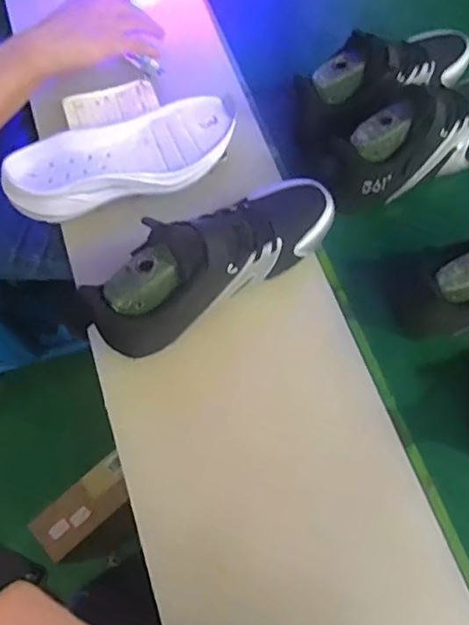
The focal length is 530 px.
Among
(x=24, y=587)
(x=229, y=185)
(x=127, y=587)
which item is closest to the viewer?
(x=24, y=587)

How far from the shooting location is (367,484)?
43.6cm

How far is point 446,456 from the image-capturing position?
496mm

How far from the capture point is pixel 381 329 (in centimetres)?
55.2

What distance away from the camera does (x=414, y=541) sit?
1.379 feet

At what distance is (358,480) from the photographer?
0.438m

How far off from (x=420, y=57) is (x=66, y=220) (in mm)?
429

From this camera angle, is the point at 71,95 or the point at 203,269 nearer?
the point at 203,269

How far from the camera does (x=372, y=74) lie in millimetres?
580

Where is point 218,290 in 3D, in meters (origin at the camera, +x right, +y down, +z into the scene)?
(-0.014, -0.018, 0.459)

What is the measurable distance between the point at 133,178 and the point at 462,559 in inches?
18.39

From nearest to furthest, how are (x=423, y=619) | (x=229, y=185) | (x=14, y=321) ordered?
(x=423, y=619), (x=229, y=185), (x=14, y=321)

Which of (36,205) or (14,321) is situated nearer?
(36,205)

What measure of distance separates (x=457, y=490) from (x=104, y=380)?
339mm

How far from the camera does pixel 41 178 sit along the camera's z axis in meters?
0.535

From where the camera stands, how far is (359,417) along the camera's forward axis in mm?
454

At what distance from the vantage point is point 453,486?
484mm

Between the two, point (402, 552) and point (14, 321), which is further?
point (14, 321)

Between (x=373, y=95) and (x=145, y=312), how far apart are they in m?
0.358

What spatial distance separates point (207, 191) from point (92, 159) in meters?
0.122

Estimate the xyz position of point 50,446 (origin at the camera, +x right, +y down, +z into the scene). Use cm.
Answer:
(-42.1, 30.7, 121.7)

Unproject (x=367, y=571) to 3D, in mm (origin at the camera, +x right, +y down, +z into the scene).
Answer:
(108, 209, 417)

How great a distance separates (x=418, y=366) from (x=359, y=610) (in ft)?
0.774
